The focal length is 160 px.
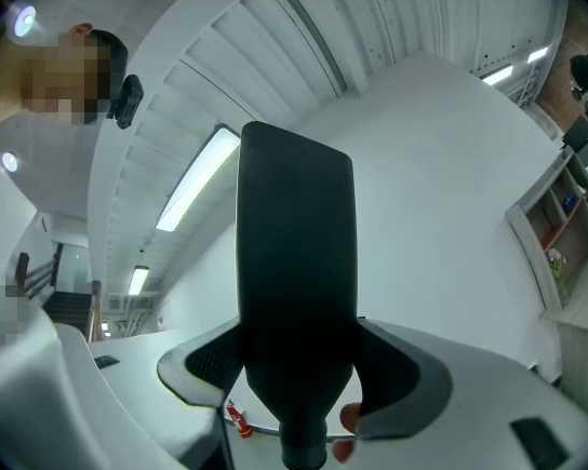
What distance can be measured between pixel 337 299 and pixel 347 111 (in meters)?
1.646

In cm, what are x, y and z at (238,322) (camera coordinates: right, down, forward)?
(-3.5, 5.5, 9.3)

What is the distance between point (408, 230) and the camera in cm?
83.1

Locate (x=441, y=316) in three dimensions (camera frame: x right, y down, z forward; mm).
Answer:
(794, 443, 637)

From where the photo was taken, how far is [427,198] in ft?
2.604

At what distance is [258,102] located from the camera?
3.693ft

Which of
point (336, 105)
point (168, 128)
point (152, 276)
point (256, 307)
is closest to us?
point (256, 307)

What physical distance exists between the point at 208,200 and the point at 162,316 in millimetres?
2530

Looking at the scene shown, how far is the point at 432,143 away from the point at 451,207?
0.477 metres

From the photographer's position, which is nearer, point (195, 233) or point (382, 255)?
point (382, 255)

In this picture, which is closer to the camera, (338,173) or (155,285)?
(338,173)

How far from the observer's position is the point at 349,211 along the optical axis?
0.099 metres

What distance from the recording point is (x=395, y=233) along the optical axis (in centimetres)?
86.9

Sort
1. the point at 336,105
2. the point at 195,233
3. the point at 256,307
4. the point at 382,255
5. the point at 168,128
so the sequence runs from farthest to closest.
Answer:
the point at 195,233, the point at 336,105, the point at 168,128, the point at 382,255, the point at 256,307

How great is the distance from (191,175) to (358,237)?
4.155 feet

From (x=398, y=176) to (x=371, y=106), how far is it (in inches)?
29.17

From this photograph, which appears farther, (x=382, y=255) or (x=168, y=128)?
(x=168, y=128)

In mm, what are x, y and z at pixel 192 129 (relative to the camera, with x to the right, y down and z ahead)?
(-831, -860, 1082)

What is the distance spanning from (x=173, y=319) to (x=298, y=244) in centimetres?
315.6

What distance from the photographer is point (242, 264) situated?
89mm

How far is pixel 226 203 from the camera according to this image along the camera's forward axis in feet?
6.031

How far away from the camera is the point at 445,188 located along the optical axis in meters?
0.737

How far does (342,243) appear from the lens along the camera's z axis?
9.8cm
